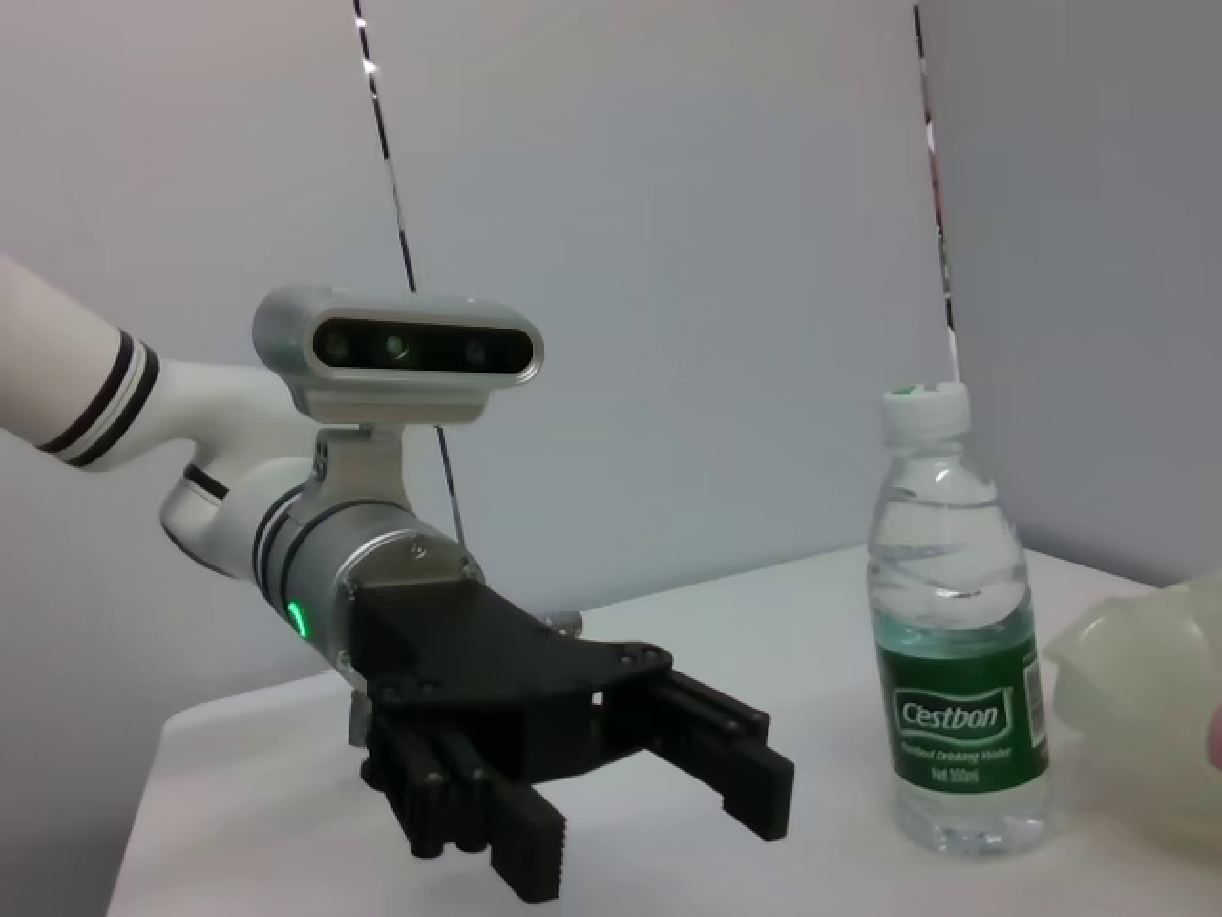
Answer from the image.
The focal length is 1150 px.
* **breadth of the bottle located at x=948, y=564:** 5.9 centimetres
